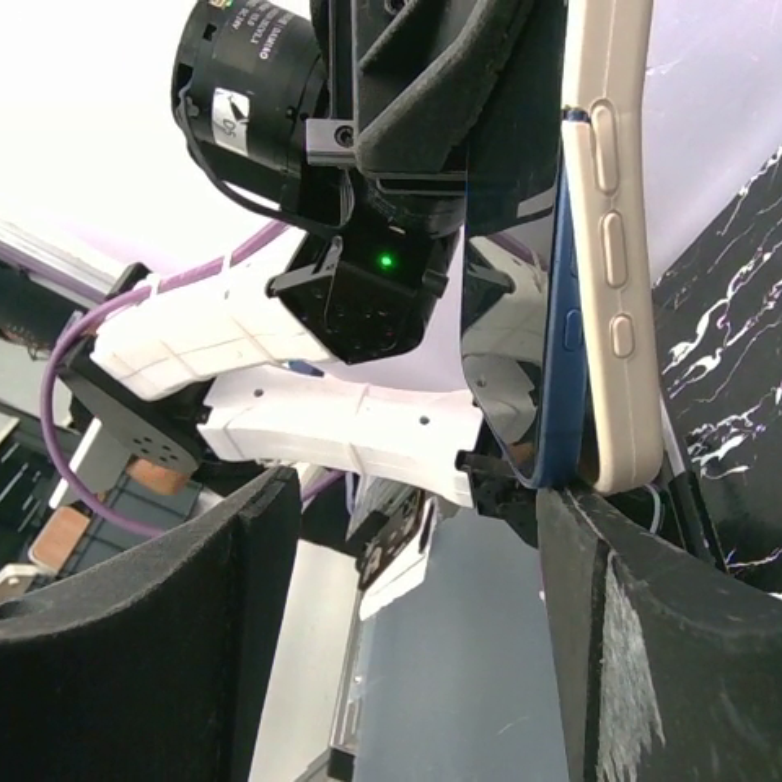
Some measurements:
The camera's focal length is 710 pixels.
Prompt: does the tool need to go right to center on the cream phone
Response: Yep

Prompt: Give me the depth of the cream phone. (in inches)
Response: 3.9 inches

